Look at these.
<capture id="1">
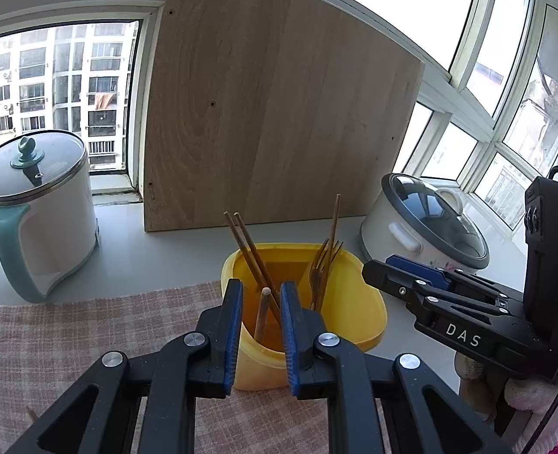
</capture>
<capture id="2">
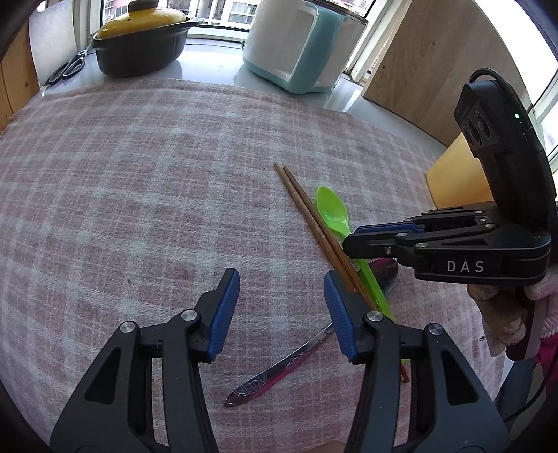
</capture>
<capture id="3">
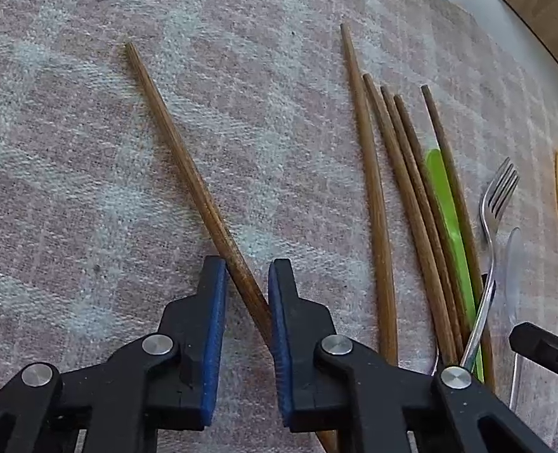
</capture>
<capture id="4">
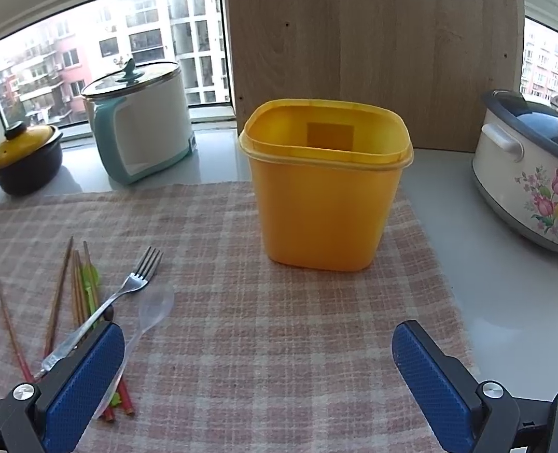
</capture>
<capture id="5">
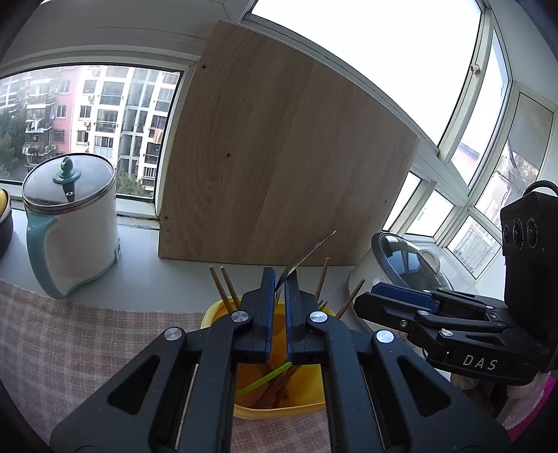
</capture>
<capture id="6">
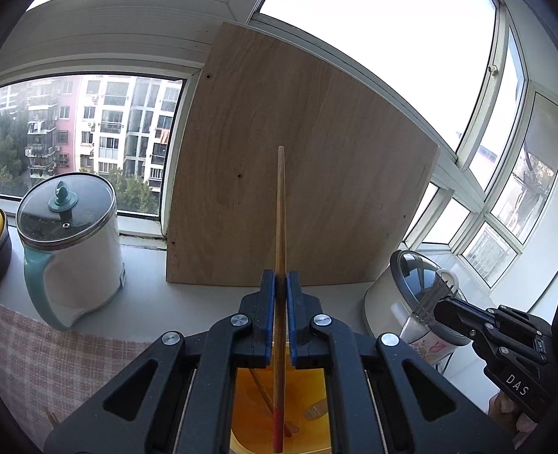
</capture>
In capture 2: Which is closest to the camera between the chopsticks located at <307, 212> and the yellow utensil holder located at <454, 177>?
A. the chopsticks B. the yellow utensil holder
A.

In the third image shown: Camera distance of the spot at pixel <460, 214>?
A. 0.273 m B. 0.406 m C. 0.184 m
C.

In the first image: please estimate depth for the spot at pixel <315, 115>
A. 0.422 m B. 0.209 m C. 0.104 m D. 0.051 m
A.

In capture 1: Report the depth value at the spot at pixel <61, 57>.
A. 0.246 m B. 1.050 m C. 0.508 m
A.

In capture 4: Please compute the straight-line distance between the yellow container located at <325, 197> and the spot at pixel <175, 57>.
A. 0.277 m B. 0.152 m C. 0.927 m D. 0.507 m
D.

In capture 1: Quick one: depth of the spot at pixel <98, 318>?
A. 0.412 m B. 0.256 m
B.

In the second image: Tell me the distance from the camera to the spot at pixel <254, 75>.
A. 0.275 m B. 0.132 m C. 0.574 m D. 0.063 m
A.

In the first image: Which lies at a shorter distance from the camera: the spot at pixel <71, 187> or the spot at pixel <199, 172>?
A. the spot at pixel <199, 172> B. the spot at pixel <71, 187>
B.

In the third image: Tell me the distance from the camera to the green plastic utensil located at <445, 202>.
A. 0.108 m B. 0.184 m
B.

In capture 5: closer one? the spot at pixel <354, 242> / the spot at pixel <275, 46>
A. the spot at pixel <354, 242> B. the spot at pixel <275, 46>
B.

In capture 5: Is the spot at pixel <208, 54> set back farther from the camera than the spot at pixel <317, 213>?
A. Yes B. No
B.

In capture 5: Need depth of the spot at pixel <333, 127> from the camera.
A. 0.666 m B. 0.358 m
B.

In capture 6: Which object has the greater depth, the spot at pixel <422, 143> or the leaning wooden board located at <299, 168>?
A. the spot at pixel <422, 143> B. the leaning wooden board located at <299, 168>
A.

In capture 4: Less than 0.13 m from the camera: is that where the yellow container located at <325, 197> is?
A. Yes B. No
B.

